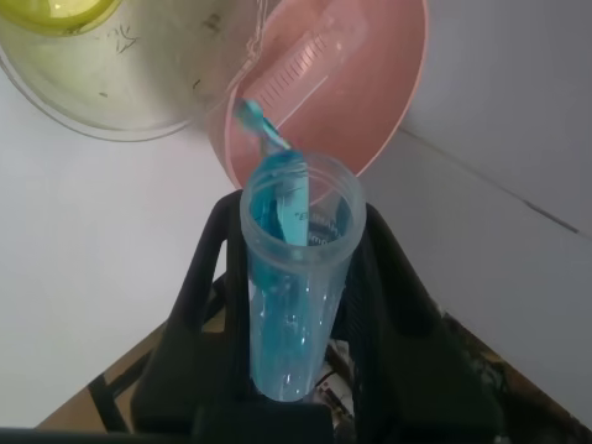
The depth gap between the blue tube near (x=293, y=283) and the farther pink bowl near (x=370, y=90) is 190mm.
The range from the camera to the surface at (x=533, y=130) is 322mm.
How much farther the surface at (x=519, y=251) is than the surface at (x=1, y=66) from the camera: 246mm.
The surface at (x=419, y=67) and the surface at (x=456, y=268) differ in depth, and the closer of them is the surface at (x=419, y=67).
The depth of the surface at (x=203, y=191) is 314mm.
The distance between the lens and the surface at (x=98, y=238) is 273mm.
